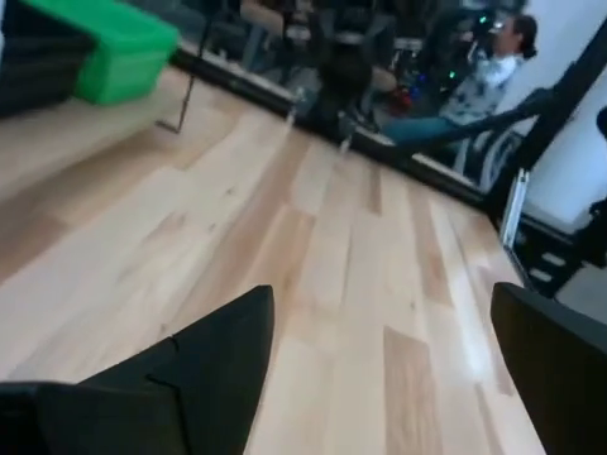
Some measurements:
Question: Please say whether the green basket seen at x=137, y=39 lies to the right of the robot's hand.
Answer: No.

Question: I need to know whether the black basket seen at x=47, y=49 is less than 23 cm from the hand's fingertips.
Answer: No.

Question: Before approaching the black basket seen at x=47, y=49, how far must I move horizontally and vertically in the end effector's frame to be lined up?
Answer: Left by 22.5 cm; up by 7.9 cm.

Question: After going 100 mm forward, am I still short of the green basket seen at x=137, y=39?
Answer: Yes.

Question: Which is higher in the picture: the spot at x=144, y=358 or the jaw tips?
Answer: The jaw tips.

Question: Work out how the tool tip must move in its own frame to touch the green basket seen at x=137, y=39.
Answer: Left by 20.0 cm; up by 9.4 cm; forward by 30.8 cm.

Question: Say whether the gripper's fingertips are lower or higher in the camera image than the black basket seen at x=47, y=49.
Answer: Lower.

